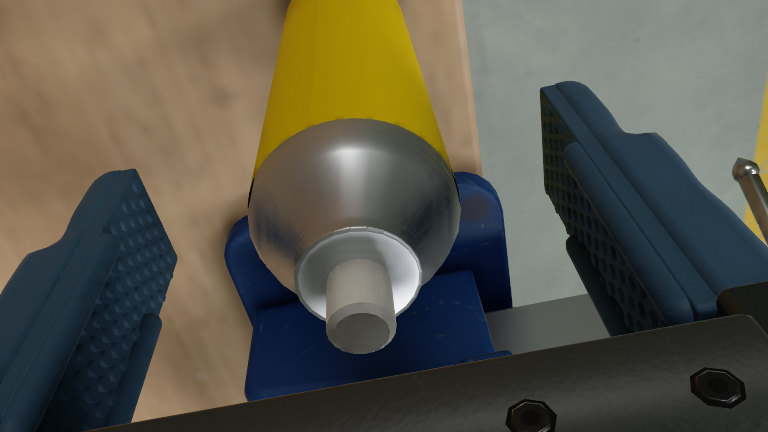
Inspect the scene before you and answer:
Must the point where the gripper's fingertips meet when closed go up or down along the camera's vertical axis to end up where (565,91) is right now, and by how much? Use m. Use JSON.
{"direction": "up", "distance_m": 0.018}

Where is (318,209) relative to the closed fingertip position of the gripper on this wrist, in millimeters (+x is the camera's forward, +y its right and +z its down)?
(-38, -3, 8)

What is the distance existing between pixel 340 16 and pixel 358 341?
107mm

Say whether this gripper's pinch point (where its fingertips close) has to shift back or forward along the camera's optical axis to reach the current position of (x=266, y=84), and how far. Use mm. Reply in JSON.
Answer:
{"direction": "forward", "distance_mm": 103}

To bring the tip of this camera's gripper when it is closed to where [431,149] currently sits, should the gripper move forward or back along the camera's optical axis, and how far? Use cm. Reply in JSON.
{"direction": "back", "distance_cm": 2.6}

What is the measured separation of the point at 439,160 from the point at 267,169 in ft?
0.112

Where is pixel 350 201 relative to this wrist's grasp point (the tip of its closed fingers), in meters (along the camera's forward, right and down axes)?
(-0.038, 0.003, 0.007)

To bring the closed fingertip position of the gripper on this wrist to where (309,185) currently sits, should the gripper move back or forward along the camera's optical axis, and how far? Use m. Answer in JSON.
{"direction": "back", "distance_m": 0.036}

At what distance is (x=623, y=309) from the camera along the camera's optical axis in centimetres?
11.2

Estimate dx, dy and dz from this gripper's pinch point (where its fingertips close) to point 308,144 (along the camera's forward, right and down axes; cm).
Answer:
(-3.3, -0.5, -0.4)

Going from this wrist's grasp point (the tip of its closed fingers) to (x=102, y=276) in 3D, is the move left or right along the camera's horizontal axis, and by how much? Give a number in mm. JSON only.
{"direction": "left", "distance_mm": 43}

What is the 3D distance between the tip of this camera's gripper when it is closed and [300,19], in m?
0.066

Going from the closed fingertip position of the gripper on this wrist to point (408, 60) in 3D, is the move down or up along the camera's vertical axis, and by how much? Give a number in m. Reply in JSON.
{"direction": "up", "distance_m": 0.032}

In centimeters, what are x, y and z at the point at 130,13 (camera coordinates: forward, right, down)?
(23.6, -9.5, -7.6)

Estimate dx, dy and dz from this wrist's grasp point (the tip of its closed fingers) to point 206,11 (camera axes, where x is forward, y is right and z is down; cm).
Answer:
(8.5, -5.8, -6.8)

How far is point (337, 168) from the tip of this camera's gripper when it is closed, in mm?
36

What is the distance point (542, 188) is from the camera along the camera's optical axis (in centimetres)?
134.8

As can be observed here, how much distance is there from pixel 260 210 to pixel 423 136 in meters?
0.036

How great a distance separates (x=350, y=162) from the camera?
0.384ft

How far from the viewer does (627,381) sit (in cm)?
6.2
